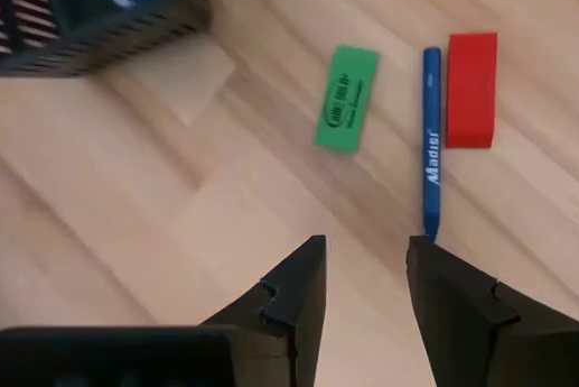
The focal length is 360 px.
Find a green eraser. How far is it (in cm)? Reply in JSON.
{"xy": [347, 101], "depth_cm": 17.0}
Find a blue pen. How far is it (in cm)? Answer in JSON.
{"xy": [430, 140], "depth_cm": 16.3}
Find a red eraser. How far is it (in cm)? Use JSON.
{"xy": [472, 74], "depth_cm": 15.9}
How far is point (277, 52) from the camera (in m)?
0.181
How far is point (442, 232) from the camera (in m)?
0.170
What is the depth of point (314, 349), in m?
0.082
